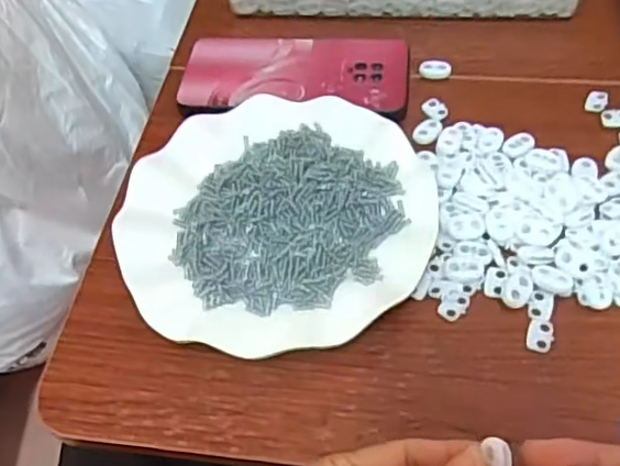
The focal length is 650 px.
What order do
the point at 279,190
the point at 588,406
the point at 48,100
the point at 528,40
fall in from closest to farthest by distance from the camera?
the point at 588,406 → the point at 279,190 → the point at 528,40 → the point at 48,100

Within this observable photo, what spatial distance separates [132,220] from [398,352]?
0.575 ft

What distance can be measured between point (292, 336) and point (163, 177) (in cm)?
14.2

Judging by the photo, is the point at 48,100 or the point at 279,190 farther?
the point at 48,100

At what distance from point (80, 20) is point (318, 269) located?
0.536 m

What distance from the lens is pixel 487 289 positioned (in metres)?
0.363

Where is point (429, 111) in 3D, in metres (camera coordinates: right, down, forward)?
(0.083, -0.084, 0.450)

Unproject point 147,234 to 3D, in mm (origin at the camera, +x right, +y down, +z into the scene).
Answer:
(-97, 1, 388)

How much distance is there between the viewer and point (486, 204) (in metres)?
0.388

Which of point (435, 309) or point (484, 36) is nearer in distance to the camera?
point (435, 309)

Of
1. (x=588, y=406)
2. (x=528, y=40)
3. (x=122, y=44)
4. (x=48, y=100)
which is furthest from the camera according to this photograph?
(x=122, y=44)

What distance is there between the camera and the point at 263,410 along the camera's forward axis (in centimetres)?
33.9

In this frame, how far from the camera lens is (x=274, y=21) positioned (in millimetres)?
526

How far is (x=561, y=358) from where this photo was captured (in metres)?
0.342

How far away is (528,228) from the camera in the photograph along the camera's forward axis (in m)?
0.374

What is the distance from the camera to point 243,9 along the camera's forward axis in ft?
1.726

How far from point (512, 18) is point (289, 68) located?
0.600 feet

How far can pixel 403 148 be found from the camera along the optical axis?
0.409 meters

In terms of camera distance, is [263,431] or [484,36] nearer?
[263,431]

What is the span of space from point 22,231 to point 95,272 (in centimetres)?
37.5

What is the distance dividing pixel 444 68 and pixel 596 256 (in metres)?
0.182

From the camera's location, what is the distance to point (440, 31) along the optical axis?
0.504 metres

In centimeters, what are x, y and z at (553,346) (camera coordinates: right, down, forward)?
(12.9, 6.0, 34.4)
